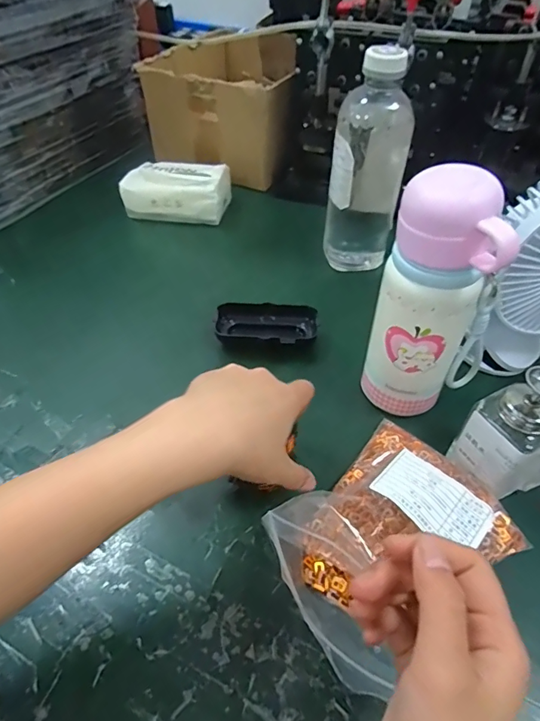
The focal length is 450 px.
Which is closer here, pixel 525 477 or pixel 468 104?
pixel 525 477

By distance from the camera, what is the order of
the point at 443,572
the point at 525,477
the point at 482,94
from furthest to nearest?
1. the point at 482,94
2. the point at 525,477
3. the point at 443,572

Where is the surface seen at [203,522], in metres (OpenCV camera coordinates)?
(-0.053, 0.129, 0.361)

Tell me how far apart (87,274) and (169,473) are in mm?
493

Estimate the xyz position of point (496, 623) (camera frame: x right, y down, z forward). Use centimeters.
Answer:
(10.0, 11.6, 20.0)

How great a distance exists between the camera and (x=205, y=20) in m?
1.051

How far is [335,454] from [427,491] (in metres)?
0.100

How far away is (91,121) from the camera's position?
2.396 ft

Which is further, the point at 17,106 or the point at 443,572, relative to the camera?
the point at 17,106

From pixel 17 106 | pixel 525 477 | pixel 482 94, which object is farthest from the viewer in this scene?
pixel 482 94

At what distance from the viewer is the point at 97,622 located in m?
0.312

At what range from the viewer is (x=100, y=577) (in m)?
0.331

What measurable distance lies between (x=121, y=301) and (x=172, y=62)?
0.423 meters

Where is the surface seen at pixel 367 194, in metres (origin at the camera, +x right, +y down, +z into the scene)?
(0.121, -0.205, 0.561)

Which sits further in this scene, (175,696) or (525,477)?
(525,477)

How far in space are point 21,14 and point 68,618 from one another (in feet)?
2.262

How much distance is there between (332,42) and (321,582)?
0.617 m

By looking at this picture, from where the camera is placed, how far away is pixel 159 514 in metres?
0.365

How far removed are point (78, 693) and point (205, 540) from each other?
0.390 ft

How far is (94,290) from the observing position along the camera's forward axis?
0.644 meters

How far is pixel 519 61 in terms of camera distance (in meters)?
0.654

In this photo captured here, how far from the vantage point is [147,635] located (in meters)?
0.307

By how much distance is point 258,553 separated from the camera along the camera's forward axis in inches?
13.61
